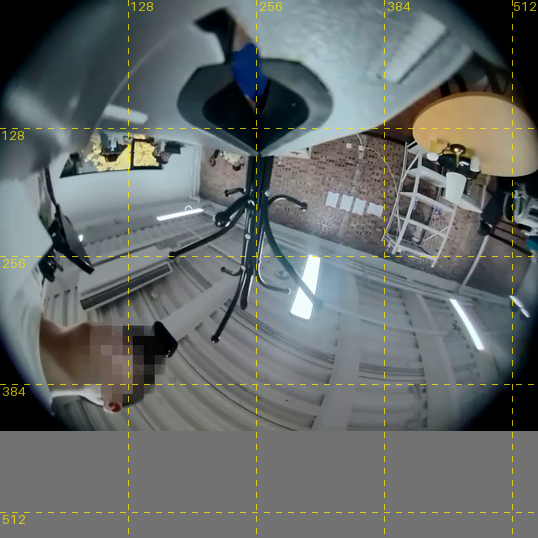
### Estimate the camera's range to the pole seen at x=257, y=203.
0.25m

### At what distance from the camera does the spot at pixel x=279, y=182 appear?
2.66m

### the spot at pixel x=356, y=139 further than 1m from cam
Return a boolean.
true

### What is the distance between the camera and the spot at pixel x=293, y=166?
2.43m

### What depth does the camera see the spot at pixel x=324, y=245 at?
2.42m

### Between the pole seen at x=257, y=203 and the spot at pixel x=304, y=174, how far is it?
2.41m

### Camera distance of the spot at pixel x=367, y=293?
1.74m

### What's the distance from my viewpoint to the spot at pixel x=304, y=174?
2.37m

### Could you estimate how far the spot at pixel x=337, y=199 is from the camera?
2.16m

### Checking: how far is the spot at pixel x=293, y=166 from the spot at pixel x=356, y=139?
1.30m

